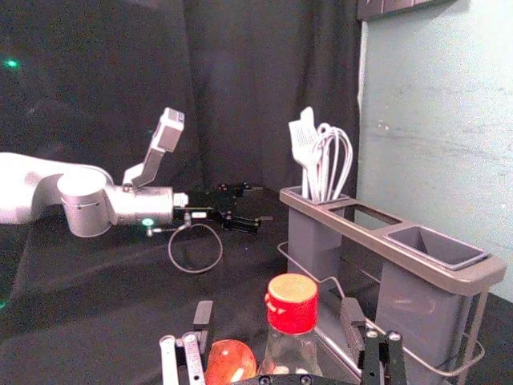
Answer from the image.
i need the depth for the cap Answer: 176 millimeters
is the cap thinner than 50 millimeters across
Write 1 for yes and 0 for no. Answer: 1
